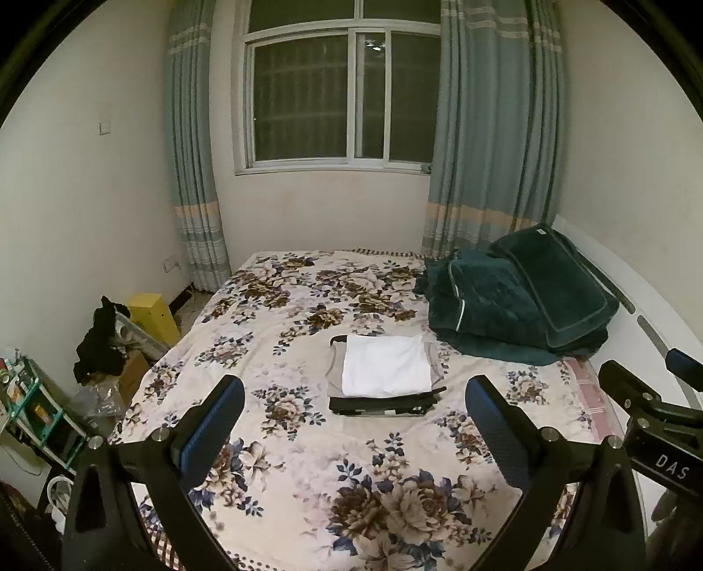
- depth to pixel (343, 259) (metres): 1.48
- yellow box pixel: (154, 314)
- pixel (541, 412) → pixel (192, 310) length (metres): 2.26
